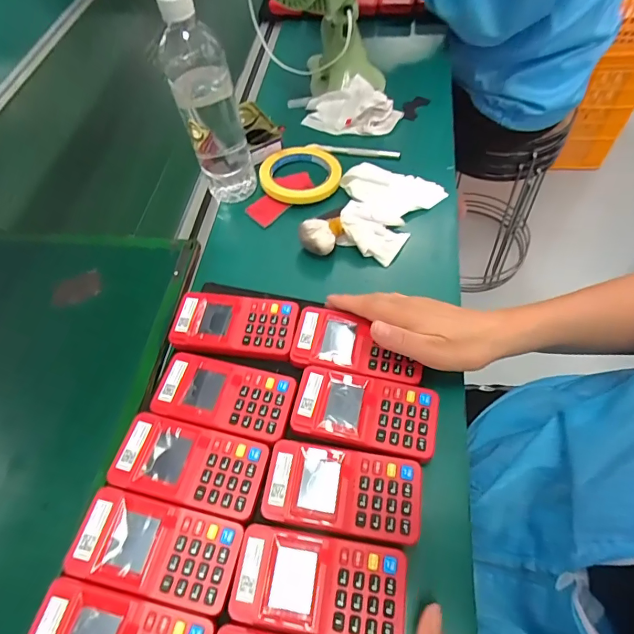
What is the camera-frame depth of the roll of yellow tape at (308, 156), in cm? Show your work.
Edges: (258, 175), (342, 175)
True span parallel to the image plane ≈ 10.6 cm
Span in pixels = 342 − 258 = 84 px
Focal length ≈ 420 px
Depth = focal length × true span ÷ span in pixels = 420 × 10.6 ÷ 84 = 53.0 cm
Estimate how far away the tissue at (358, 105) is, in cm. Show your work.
Edges: (307, 110), (403, 113)
True span parallel to the image plane ≈ 13.3 cm
Span in pixels = √((403 − 307)² + (113 − 110)²) = 96 px
Depth = focal length × true span ÷ span in pixels = 420 × 13.3 ÷ 96 = 58.2 cm
